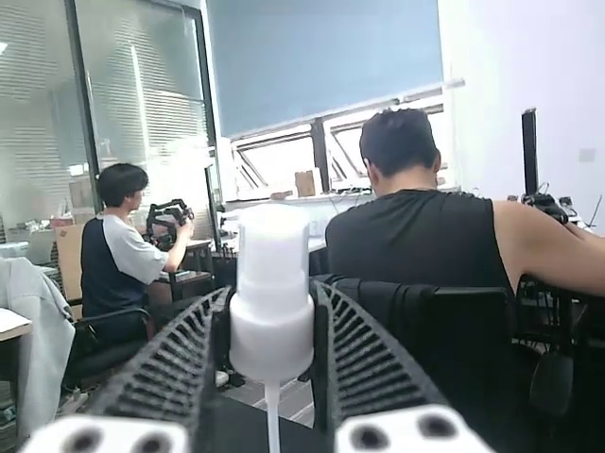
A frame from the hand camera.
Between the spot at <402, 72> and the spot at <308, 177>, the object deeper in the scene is the spot at <308, 177>.
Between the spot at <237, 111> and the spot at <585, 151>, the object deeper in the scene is the spot at <237, 111>.
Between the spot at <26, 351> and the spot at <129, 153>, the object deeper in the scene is the spot at <129, 153>.
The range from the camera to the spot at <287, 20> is 2.8 m.
